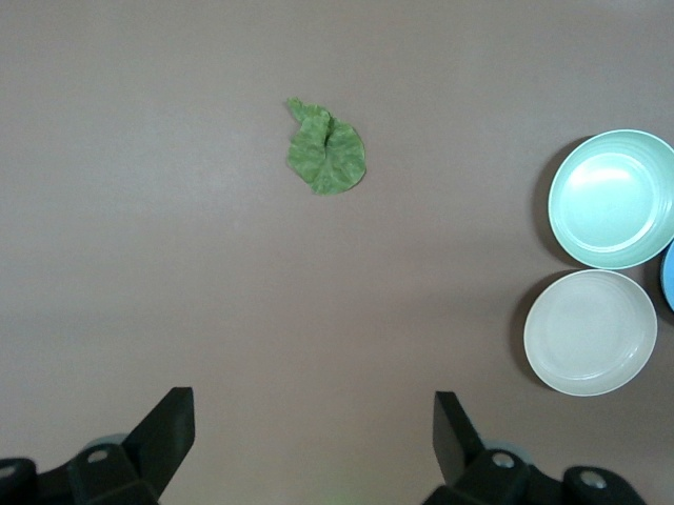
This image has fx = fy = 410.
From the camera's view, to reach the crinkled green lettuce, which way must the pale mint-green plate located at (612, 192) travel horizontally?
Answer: Left
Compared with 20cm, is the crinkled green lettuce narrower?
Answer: Yes
